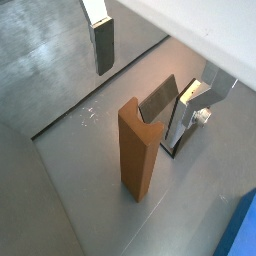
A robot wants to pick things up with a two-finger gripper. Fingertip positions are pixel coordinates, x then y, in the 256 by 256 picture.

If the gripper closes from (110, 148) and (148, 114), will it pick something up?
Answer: Yes

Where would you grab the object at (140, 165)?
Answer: [[116, 163], [165, 126]]

